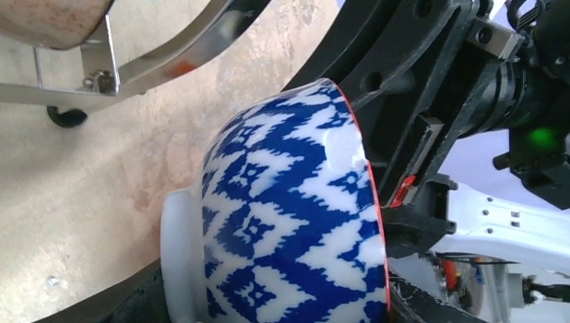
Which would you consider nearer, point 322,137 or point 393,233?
point 322,137

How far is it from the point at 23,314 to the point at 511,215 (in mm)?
411

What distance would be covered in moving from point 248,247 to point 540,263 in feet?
1.289

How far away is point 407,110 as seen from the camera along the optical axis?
17.1 cm

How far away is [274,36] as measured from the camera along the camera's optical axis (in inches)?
18.26

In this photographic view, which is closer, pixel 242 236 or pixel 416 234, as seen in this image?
pixel 242 236

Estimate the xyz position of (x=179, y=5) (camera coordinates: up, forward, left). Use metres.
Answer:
(0.133, 0.351, 0.091)

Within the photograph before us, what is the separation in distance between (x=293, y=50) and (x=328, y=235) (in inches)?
16.92

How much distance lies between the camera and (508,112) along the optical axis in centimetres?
21.5

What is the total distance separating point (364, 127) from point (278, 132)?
85 millimetres

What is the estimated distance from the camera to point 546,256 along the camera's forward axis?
369 mm

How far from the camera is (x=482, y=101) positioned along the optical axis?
195 mm

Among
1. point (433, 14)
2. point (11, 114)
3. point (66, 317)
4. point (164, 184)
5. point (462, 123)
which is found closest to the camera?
point (66, 317)

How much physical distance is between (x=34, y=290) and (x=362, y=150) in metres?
0.225

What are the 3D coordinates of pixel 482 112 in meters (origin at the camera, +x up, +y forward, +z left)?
(0.025, 0.201, -0.101)

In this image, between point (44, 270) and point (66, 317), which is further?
point (44, 270)

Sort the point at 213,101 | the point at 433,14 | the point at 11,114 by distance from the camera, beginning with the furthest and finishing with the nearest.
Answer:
the point at 213,101 > the point at 11,114 > the point at 433,14

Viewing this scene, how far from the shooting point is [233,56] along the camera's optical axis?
400 mm

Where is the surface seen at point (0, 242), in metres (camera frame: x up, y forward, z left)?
(-0.045, 0.219, 0.158)

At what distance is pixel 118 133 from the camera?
287 mm

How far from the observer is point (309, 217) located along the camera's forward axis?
3.64 inches

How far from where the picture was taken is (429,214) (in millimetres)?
380
